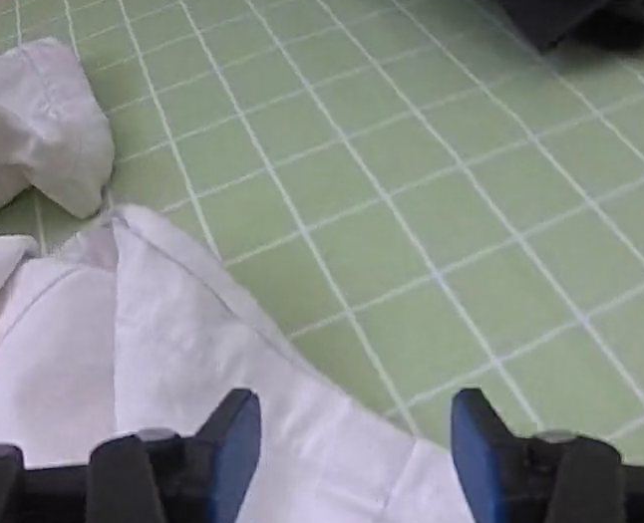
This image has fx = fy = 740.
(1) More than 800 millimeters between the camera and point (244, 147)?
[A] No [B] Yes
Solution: [A] No
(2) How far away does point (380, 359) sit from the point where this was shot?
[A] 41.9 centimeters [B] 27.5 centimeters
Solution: [B] 27.5 centimeters
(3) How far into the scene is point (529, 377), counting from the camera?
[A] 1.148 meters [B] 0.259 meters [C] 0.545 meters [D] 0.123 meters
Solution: [B] 0.259 meters
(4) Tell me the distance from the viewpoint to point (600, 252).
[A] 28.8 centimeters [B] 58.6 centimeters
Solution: [A] 28.8 centimeters
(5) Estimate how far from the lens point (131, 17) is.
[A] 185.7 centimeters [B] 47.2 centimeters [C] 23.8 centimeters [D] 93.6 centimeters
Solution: [B] 47.2 centimeters
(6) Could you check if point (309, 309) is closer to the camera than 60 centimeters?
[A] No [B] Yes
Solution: [B] Yes
